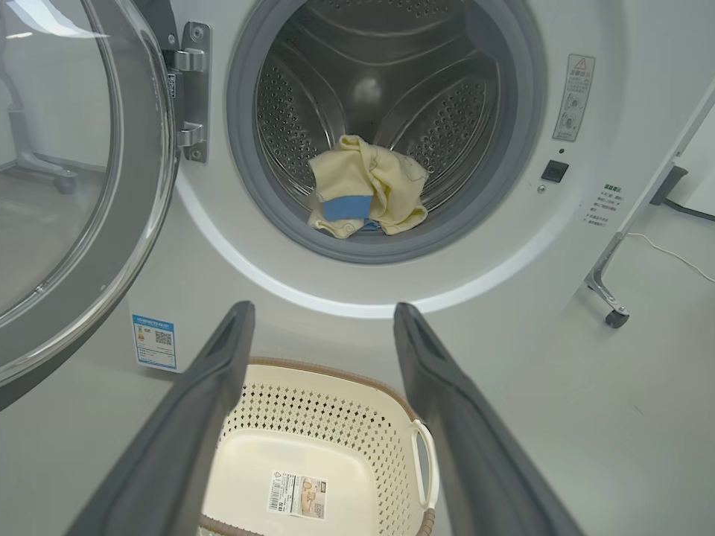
Please report the distance between the lens and the metal hinge at pixel (x=191, y=90). Tell me briefly.
Roughly 378 millimeters.
how far between the metal hinge at pixel (x=191, y=90) and the steel drum at pixel (x=368, y=82)
Tell me briefly.
My estimate is 426 millimeters.
Along the viewing direction, how far away is the spot at pixel (x=390, y=490)? Tell me briefly.
489 millimeters, roughly.
